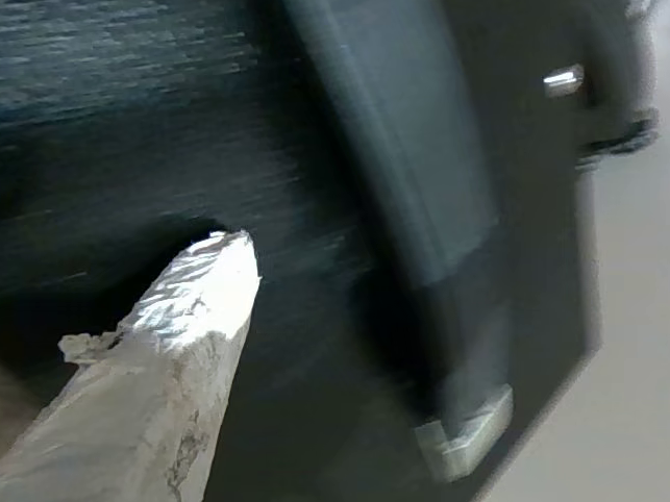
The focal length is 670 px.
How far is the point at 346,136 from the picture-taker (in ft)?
0.428

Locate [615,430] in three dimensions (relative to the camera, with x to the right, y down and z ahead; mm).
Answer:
(169, 109, 381)

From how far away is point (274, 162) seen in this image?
0.406 feet

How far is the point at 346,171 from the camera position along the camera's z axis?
0.134m

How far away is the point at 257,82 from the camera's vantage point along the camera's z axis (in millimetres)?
118

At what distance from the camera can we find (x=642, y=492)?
1.184 feet

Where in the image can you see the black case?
(375, 270)

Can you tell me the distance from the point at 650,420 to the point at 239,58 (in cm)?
35.0

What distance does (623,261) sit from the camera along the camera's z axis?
1.348 feet

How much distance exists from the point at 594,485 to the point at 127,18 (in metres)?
0.369

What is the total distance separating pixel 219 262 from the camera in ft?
0.354

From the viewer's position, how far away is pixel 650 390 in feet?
1.233

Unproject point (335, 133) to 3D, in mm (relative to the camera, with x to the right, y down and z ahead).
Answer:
(1, -22, 129)
